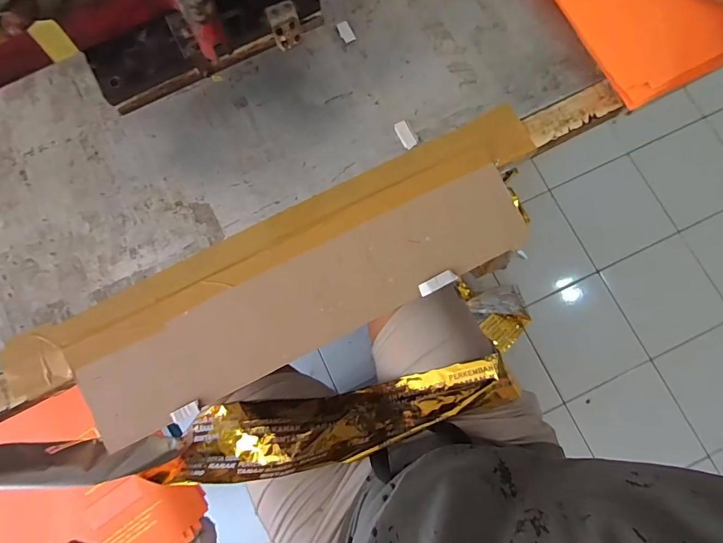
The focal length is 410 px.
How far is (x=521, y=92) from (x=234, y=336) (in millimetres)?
386

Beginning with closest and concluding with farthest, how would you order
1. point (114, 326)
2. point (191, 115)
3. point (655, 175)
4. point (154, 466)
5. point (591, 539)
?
point (591, 539) < point (114, 326) < point (191, 115) < point (154, 466) < point (655, 175)

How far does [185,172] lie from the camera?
1.353 feet

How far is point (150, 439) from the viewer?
597 mm

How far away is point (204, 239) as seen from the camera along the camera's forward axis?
0.401 m

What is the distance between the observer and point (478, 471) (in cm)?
41.4

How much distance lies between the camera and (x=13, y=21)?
0.937 ft

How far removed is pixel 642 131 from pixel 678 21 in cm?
113.4

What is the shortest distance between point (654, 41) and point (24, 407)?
2.363ft

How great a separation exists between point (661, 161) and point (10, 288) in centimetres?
165.1

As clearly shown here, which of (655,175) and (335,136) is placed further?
(655,175)

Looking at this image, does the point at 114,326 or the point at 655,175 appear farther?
the point at 655,175

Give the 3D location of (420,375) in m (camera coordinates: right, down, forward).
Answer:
(0.080, 0.142, 0.564)

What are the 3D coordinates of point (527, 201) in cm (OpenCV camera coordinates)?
(55.2, -23.5, 137.3)

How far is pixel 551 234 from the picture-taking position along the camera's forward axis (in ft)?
4.533

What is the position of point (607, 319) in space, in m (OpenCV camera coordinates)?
(0.800, 0.156, 1.349)

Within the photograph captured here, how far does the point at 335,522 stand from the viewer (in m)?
0.523

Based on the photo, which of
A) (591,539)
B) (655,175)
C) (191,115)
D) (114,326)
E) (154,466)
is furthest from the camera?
(655,175)

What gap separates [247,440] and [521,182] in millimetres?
1168

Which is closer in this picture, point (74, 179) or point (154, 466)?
point (74, 179)

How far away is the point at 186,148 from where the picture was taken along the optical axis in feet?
1.370

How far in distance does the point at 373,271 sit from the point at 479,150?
16.6cm

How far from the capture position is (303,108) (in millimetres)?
425
